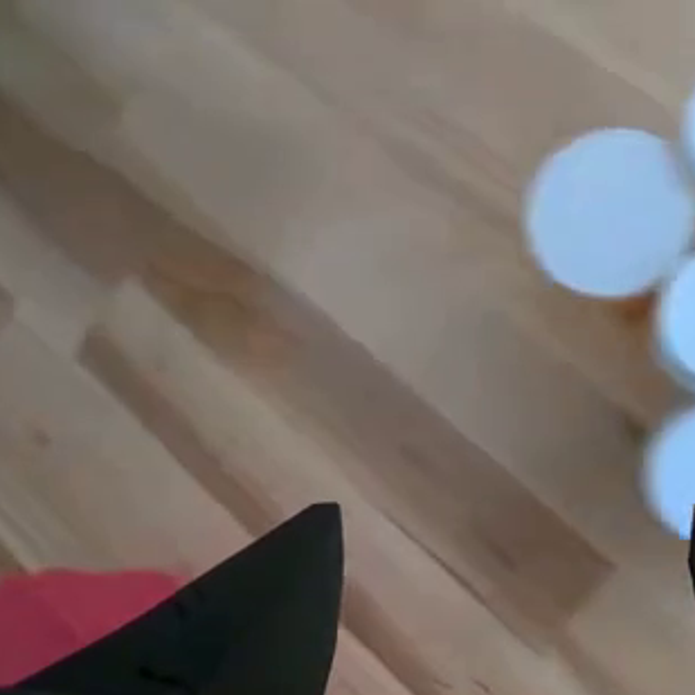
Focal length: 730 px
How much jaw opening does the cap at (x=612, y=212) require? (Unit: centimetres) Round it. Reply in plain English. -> The width across the cap at (x=612, y=212) works out to 4 cm.
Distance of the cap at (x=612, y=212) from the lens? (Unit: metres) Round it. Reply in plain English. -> From the viewpoint of this photo, the cap at (x=612, y=212) is 0.19 m away.
